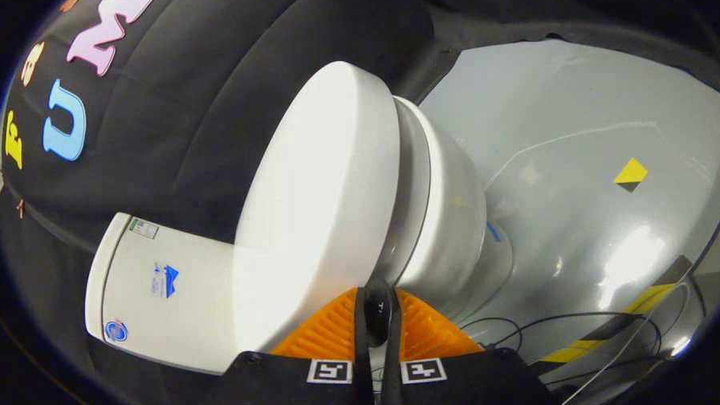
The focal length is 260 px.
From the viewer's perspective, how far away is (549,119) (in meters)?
0.390

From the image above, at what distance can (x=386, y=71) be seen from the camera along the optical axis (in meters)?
0.770

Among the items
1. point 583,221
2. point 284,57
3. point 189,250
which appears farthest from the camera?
point 284,57

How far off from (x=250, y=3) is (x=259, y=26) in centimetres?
9.6

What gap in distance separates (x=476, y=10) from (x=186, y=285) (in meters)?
1.101

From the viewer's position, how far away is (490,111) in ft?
1.706

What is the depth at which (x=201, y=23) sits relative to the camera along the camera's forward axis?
45.8cm

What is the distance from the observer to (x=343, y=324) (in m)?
0.110

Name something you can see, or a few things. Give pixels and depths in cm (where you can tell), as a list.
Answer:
- bowl [456,232]
- seat [416,184]
- small yellow-and-black marker [631,173]
- tank [167,288]: 34.7 cm
- shiny grey floor [580,151]: 32.0 cm

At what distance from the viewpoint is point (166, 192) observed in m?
0.725

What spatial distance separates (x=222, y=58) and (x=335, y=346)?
794 mm

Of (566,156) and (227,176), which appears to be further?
(227,176)

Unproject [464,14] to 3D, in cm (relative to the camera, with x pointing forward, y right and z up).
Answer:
(59.6, 33.2, 70.7)

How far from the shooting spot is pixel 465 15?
1.968 feet

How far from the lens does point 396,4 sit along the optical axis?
2.025 feet

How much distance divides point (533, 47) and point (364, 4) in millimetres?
525

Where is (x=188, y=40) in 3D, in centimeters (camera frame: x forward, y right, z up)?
(47.5, -49.9, 50.1)

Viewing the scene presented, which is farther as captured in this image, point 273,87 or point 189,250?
point 273,87
